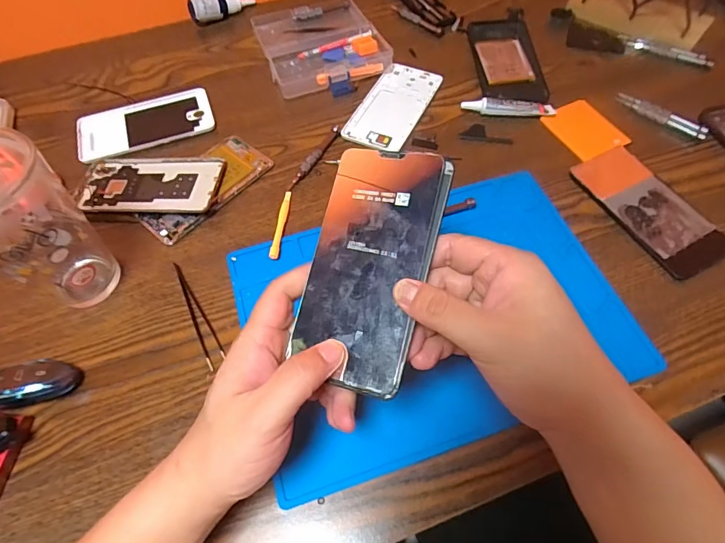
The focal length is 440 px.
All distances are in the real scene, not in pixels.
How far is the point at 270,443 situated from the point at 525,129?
0.437 m

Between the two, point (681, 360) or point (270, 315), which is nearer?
point (270, 315)

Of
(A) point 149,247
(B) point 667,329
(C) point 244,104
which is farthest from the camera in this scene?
(C) point 244,104

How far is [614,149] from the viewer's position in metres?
0.475

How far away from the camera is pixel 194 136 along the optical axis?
51.3 centimetres

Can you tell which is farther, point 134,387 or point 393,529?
point 134,387

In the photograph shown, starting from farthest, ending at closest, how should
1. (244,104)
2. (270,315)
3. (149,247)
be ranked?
(244,104) > (149,247) > (270,315)

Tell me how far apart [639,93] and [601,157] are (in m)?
0.133

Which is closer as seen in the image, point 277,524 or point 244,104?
point 277,524

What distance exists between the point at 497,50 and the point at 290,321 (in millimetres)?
480

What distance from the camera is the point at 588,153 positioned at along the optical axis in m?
0.474

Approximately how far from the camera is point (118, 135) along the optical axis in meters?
0.518

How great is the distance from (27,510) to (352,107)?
0.484m

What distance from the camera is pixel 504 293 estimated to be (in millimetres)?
239

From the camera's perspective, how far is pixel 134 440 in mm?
343

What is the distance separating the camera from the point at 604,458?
22.9cm

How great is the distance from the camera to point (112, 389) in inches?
14.45

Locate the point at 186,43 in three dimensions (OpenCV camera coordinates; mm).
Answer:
(-251, -326, 631)

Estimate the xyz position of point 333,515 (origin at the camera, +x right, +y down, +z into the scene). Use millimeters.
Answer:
(-21, 174, 315)

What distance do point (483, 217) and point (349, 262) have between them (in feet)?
0.705

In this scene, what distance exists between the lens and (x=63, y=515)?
12.50 inches

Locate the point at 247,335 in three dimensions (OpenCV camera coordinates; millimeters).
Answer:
(-67, 38, 259)

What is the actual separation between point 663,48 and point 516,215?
1.132 feet
